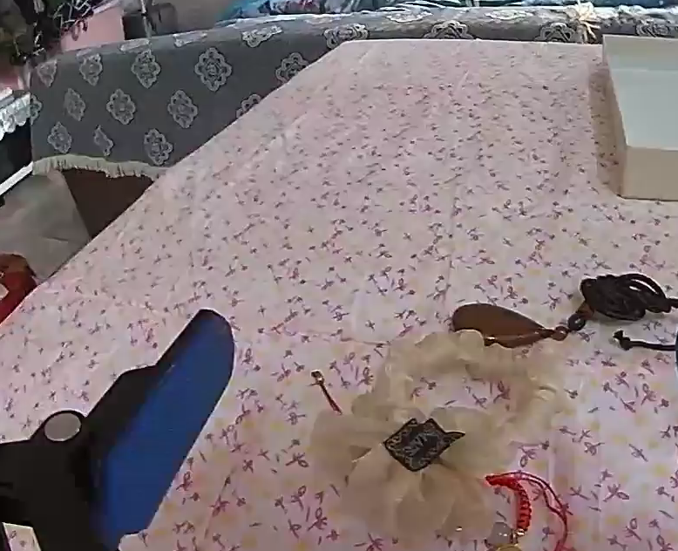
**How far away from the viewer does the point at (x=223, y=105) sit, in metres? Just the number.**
0.995

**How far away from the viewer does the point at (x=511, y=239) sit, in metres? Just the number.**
0.270

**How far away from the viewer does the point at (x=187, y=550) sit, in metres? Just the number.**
0.167

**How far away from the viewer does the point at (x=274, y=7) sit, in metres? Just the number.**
1.789

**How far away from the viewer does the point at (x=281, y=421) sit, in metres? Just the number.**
0.208

